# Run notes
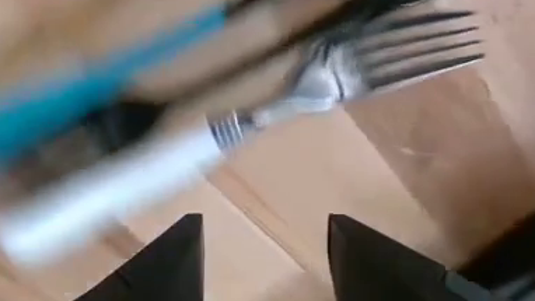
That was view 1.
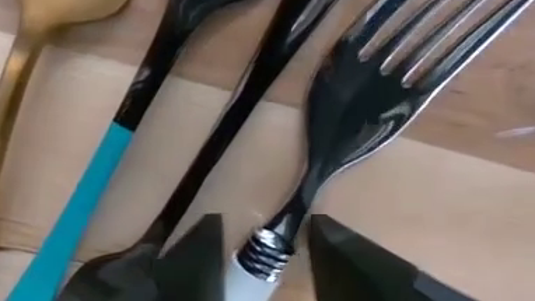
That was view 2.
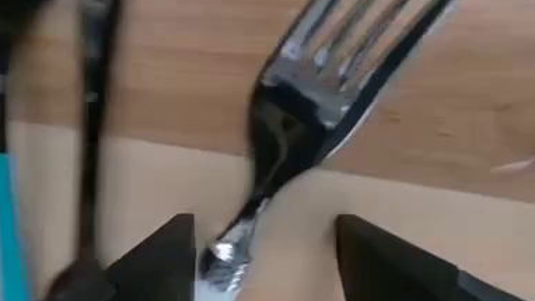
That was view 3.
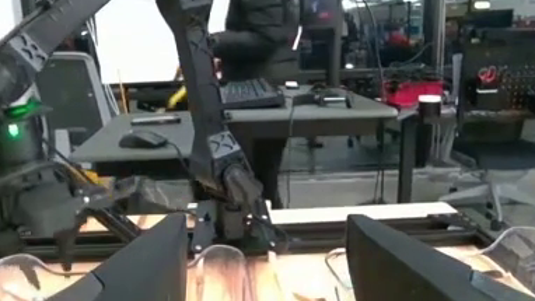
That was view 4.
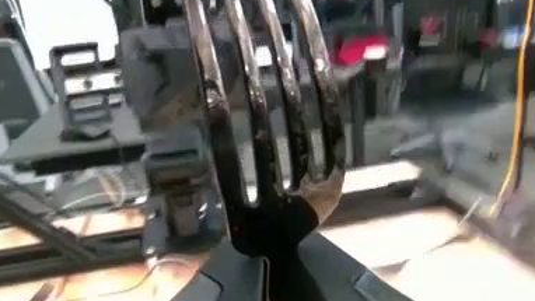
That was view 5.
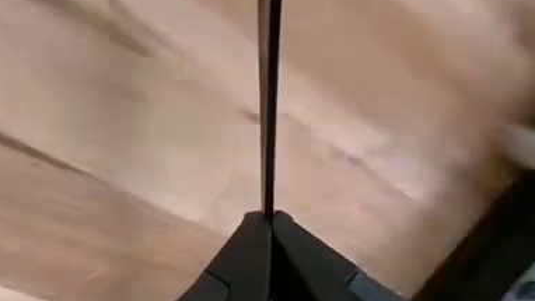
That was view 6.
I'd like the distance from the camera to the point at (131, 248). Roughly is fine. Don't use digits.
one hundred forty-five millimetres
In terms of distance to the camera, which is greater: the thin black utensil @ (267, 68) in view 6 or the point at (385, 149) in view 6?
the point at (385, 149) in view 6
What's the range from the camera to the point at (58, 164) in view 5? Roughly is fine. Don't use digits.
nine hundred forty-three millimetres
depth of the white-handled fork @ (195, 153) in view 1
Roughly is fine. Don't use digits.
one hundred sixty-five millimetres
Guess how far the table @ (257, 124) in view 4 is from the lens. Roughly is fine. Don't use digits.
one thousand sixty-six millimetres
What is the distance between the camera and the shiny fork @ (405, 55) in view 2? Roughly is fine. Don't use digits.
one hundred one millimetres
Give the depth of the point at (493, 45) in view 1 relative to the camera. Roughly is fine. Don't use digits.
one hundred seventy millimetres
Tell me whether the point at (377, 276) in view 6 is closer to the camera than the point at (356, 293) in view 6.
no
